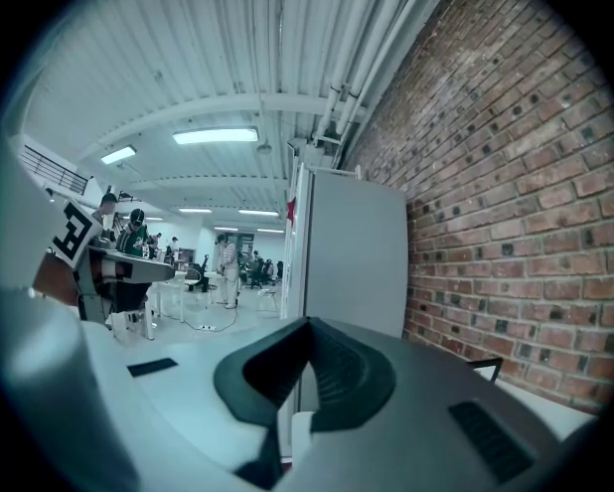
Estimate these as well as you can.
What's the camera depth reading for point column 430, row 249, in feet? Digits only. 1.9
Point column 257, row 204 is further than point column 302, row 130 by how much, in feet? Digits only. 7.4
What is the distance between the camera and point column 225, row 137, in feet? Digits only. 4.8
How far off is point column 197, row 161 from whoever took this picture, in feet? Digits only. 8.0
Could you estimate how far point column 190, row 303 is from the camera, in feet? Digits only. 8.6
